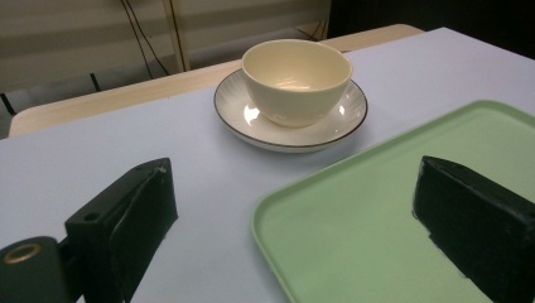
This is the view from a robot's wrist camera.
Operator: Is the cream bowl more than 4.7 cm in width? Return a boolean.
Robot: true
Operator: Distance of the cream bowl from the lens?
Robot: about 35.4 cm
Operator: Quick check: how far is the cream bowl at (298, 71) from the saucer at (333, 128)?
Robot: about 9.0 cm
